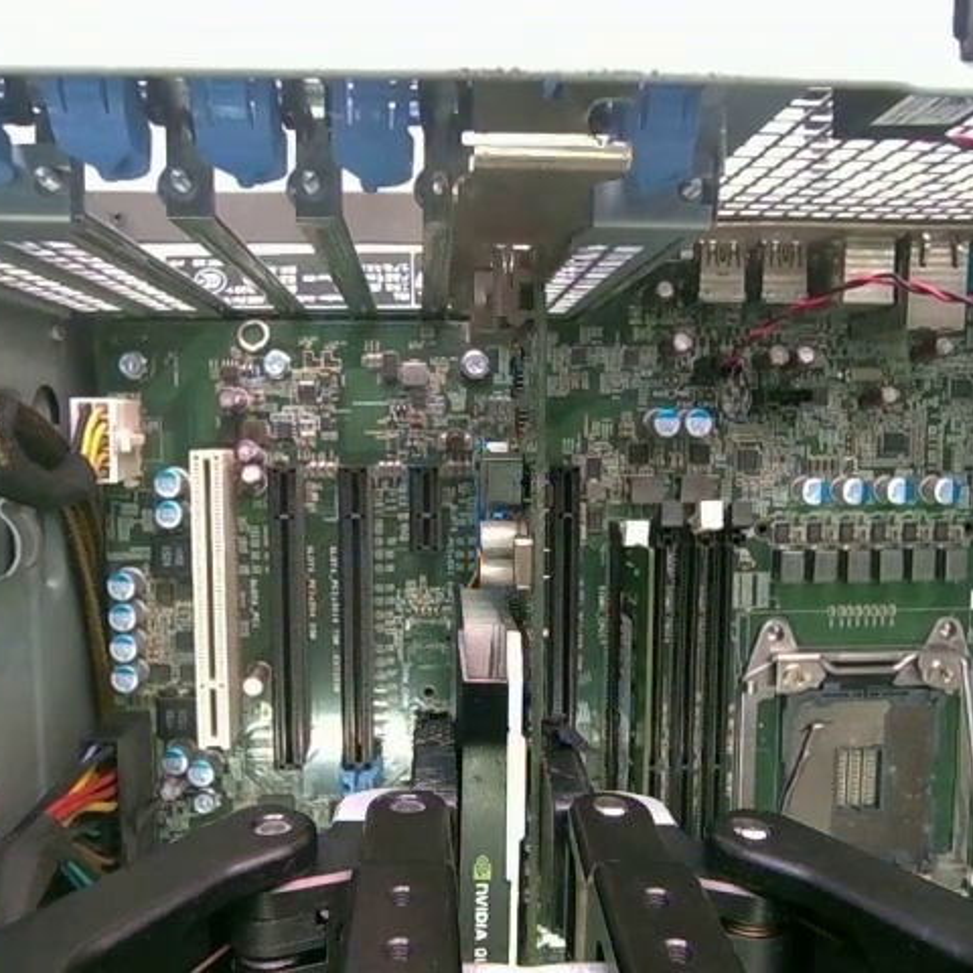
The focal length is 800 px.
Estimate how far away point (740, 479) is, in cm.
24.3
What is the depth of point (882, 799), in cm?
25.1
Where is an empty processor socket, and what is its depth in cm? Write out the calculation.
Location: (864, 761)
Edge pixels: (787, 773), (930, 779)
Apparent size = sqrt((930 - 787)**2 + (779 - 773)**2) = 143 px
True size ~ 4.6 cm
Distance = focal length * true size / apparent size = 800 * 4.6 / 143 = 25.7 cm
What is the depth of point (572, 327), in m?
0.24
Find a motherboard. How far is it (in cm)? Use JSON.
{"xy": [702, 384], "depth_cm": 24.0}
